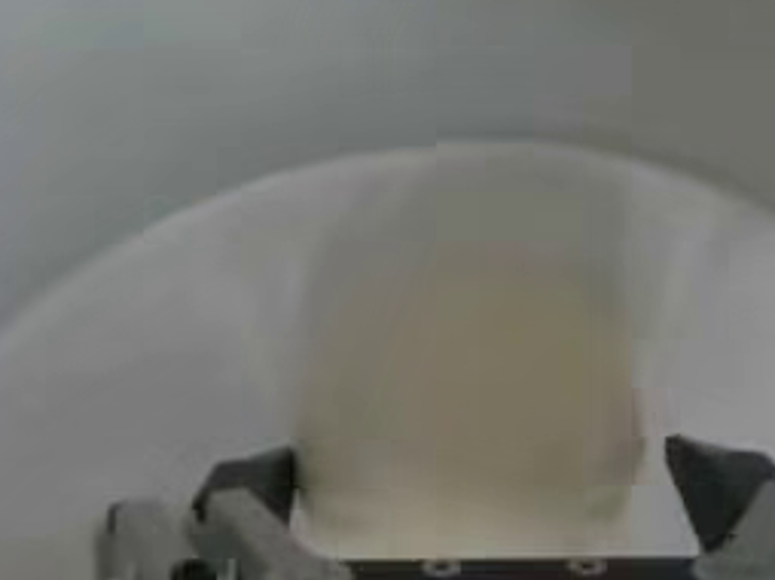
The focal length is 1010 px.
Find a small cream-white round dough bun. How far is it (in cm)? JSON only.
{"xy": [474, 444], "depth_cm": 23.3}
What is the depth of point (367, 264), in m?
0.222
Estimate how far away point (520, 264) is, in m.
0.230
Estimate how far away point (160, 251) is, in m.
0.208
